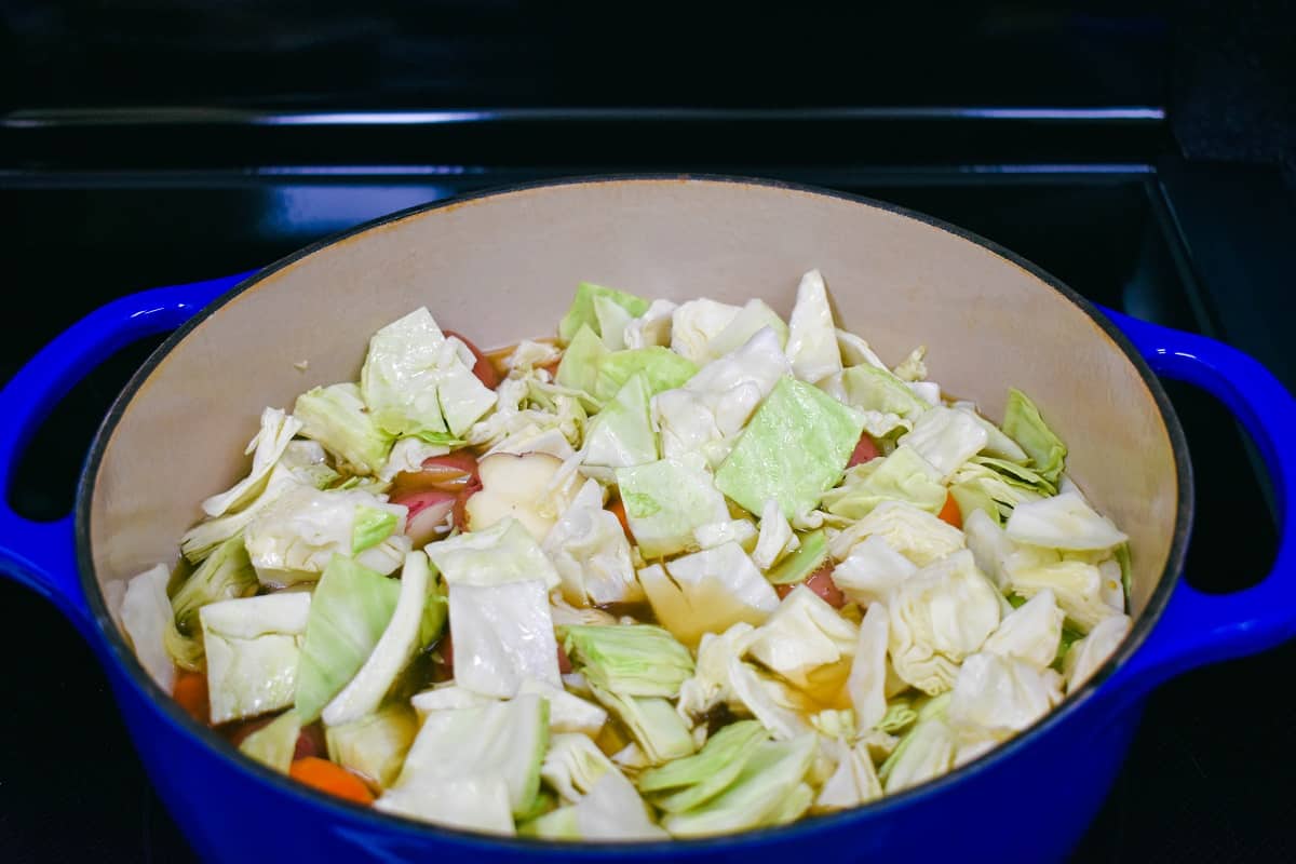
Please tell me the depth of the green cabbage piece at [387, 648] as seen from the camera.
477 millimeters
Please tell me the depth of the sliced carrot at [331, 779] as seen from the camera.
450 millimeters
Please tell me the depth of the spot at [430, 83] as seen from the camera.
670 millimeters
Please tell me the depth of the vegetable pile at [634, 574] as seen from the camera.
516 millimeters
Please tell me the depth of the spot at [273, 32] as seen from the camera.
658 millimeters
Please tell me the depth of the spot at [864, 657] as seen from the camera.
474 millimeters
